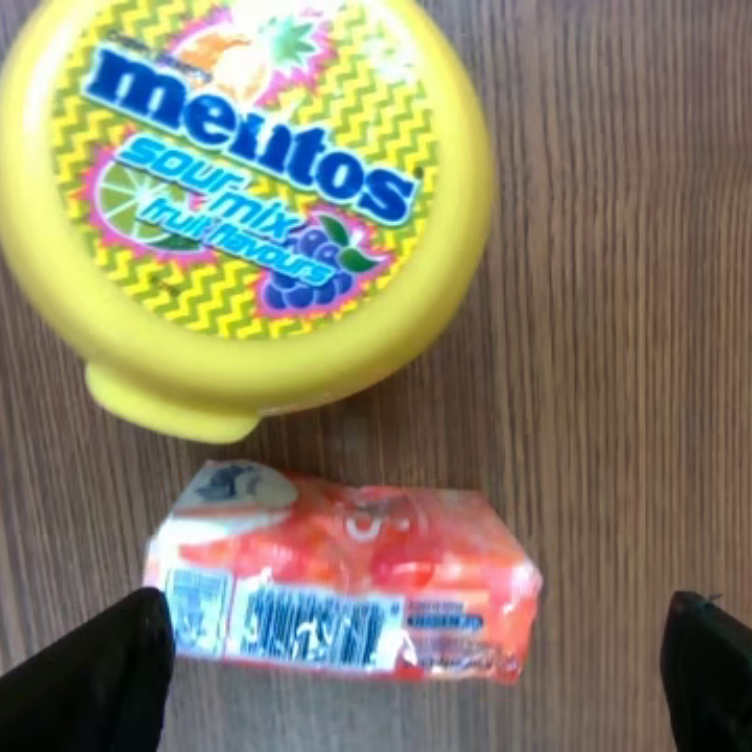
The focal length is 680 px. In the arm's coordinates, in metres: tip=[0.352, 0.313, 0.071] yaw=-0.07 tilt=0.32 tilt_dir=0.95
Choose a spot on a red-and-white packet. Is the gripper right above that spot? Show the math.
Red-and-white packet: at (370, 583)
Going straight down, the gripper lands at: (365, 457)
Offset right in the image: about -0.003 m
Offset up in the image: about -0.008 m
Image right, in the arm's axes = (cos(yaw), sin(yaw)) = (cos(-0.07), sin(-0.07)) = (0.998, -0.070)
Image up, in the arm's axes = (-sin(yaw), cos(yaw)) = (0.070, 0.998)
Move = offset right * image right + offset up * image up = -0.003 * (0.998, -0.070) + (-0.008) * (0.070, 0.998) = (-0.004, -0.008) m
Goal = tip + move = (0.352, 0.313) + (-0.004, -0.008) = (0.348, 0.305) m
Length of the move = sqrt((-0.004)^2 + (-0.008)^2) = 0.009 m
Lined up (within 0.02 m)? 0.009 < 0.02, so yes
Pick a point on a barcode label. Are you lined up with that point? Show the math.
Barcode label: at (306, 627)
Going straight down, the gripper lands at: (365, 457)
Offset right in the image: about -0.016 m
Offset up in the image: about -0.014 m
Image right, in the arm's axes = (cos(yaw), sin(yaw)) = (cos(-0.07), sin(-0.07)) = (0.998, -0.070)
Image up, in the arm's axes = (-sin(yaw), cos(yaw)) = (0.070, 0.998)
Move = offset right * image right + offset up * image up = -0.016 * (0.998, -0.070) + (-0.014) * (0.070, 0.998) = (-0.017, -0.013) m
Goal = tip + move = (0.352, 0.313) + (-0.017, -0.013) = (0.335, 0.300) m
Length of the move = sqrt((-0.017)^2 + (-0.013)^2) = 0.021 m
Lined up (within 0.02 m)? 0.021 >= 0.02, so no
